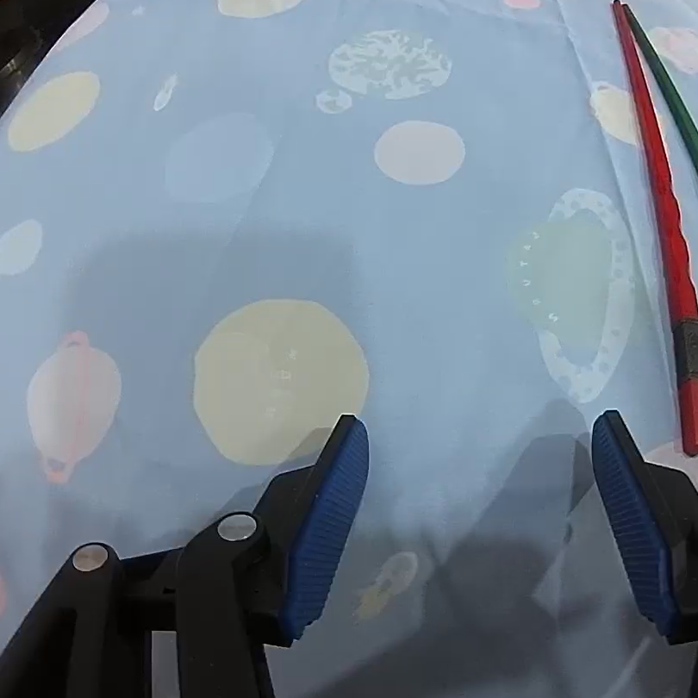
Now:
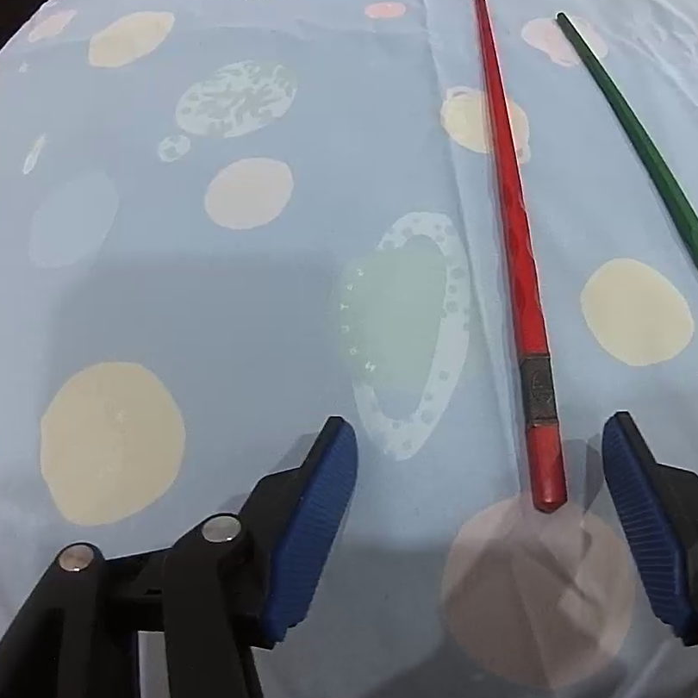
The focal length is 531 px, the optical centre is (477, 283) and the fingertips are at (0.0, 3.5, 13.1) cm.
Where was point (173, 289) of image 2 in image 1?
[347, 234]
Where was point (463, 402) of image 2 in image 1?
[631, 356]
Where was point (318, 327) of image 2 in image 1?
[500, 280]
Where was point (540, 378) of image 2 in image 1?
[693, 340]
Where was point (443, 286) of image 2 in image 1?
[609, 256]
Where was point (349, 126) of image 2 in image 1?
[508, 104]
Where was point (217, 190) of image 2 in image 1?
[385, 145]
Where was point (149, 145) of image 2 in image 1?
[303, 96]
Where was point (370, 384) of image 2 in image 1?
[554, 333]
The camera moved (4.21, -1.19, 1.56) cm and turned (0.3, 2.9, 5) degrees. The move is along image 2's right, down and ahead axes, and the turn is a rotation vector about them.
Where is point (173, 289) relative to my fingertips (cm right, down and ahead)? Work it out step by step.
In image 1: (347, 234)
Lens distortion: too large to triangulate
Estimated depth ≈ 13.9 cm
Right of the camera ≈ -9.0 cm
Down from the camera ≈ 0.2 cm
From the fingertips = (right, down, depth) - fingertips = (-9.0, 0.2, 13.9) - (0.0, 3.5, 13.1) = (-9.0, -3.3, 0.8) cm
Is that point where the fingertips would close? no
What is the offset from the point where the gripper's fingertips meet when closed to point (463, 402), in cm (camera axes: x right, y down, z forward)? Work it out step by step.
In image 1: (631, 356)
Lens distortion: small
Without the rotation = (631, 356) rotated by (-0.3, -2.9, -5) degrees = (608, 345)
Parallax in x = 608 - 463 = 145 px
Pixels from centre = 608 - 477 = 131 px
Depth = (focal length · move right - pixels from centre · move ahead) / parallax = (531 · 4.21 - 131 · 1.56) / 145 = (2235.51 - 204.36) / 145 = 2031.15 / 145 = 14.0 cm
Right of the camera = (x - centre x) · depth / focal length = (463 - 477) · 14.0 / 531 = -0.4 cm
Down from the camera = (y - centre y) · depth / focal length = (402 - 283) · 14.0 / 531 = 3.1 cm
From the fingertips = (right, down, depth) - fingertips = (-0.4, 3.1, 14.0) - (0.0, 3.5, 13.1) = (-0.4, -0.4, 0.9) cm
Is that point where the fingertips would close? maybe
